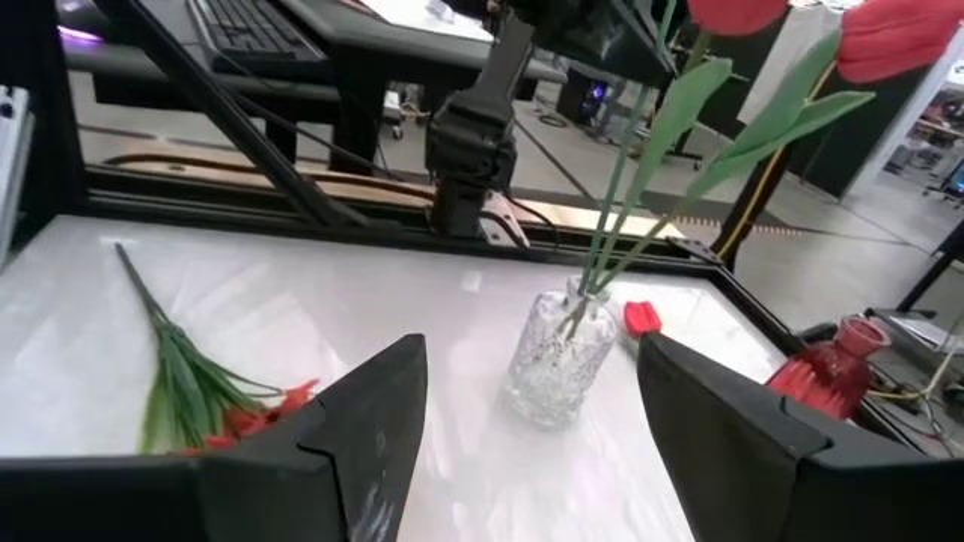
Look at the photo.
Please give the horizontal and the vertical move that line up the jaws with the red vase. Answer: Right: 274 millimetres / down: 169 millimetres
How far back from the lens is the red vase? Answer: About 408 millimetres
